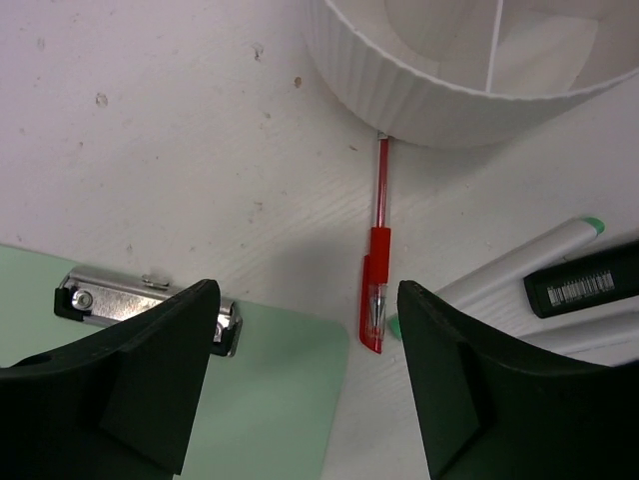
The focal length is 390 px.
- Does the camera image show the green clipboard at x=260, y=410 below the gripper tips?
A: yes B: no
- A: yes
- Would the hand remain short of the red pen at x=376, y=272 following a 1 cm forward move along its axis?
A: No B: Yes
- B: Yes
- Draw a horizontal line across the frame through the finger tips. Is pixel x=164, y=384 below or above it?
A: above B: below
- B: below
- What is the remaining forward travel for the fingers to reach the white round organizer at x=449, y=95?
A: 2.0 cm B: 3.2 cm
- B: 3.2 cm
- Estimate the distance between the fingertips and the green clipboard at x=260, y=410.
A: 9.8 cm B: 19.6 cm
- A: 9.8 cm
